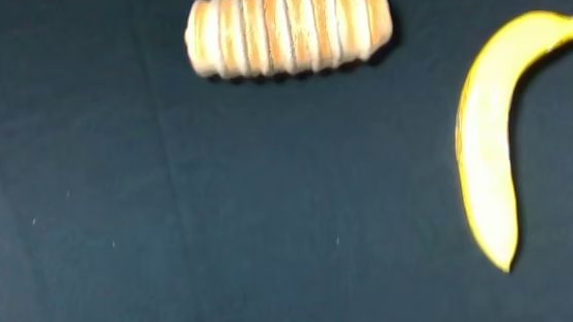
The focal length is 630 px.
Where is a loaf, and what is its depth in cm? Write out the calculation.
Position in the image: (307, 25)
Edge pixels: (186, 44), (389, 11)
Span in pixels = sqrt((389 - 186)**2 + (44 - 11)**2) = 206 px
Real span ~ 14.3 cm
Depth = focal length * real span / span in pixels = 630 * 14.3 / 206 = 43.7 cm
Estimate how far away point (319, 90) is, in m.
0.476
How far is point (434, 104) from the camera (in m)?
0.470
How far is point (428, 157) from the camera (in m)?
0.464
